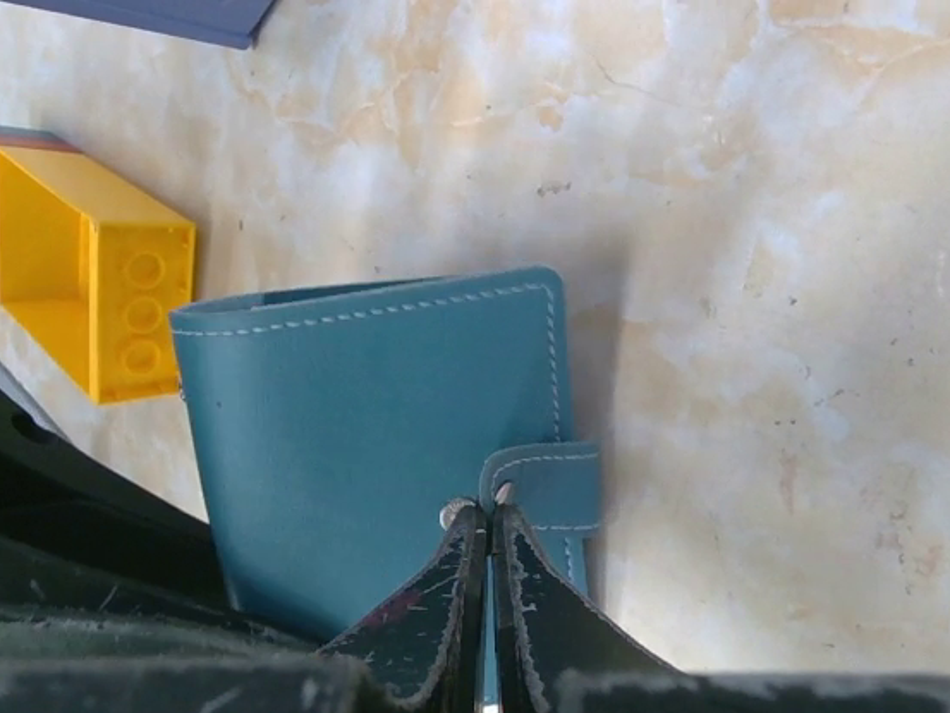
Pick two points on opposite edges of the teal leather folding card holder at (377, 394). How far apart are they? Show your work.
Real size ≈ 7.7 cm
Opposite edges: (201, 480), (573, 413)
Size in pixels = √((573 − 201)² + (480 − 413)²) = 378 px
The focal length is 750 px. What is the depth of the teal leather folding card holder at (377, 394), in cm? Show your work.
Depth = focal length × real size ÷ size in pixels = 750 × 7.7 ÷ 378 = 15.3 cm
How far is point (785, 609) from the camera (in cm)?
14.8
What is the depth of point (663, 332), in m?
0.15
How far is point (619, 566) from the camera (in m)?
0.17
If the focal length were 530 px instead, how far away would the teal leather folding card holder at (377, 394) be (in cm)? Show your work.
Depth = focal length × real size ÷ size in pixels = 530 × 7.7 ÷ 378 = 10.8 cm
